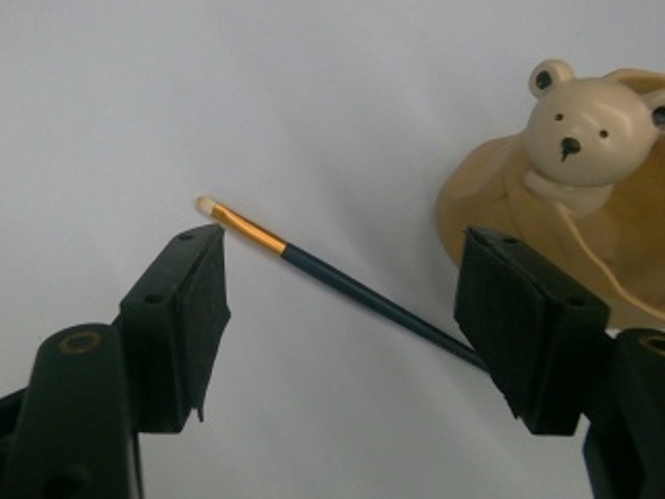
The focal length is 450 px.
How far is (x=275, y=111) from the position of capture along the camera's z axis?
8.22 inches

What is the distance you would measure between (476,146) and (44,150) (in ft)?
0.647

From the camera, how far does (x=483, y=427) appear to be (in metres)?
0.191

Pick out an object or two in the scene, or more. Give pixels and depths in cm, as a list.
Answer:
- small brush (325,269): 19.0 cm
- bear cup (643,208): 17.9 cm

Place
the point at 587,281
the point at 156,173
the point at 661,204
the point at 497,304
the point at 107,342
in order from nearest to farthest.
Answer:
the point at 107,342 < the point at 497,304 < the point at 587,281 < the point at 661,204 < the point at 156,173

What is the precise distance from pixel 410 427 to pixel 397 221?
88 mm

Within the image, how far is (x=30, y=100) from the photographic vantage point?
19.6 cm

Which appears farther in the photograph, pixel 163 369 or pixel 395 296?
pixel 395 296

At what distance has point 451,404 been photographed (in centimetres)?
19.2

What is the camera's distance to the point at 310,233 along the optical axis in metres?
0.199

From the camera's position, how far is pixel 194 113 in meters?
0.204

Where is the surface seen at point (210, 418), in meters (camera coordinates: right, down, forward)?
(-0.049, 0.069, 0.180)

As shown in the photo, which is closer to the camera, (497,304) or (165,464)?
(497,304)

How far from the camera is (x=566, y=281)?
79mm

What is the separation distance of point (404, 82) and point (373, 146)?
0.037 meters

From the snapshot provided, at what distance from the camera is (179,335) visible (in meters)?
0.073

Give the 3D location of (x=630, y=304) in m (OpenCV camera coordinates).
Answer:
(0.081, 0.015, 0.127)

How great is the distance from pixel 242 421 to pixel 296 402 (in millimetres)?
23
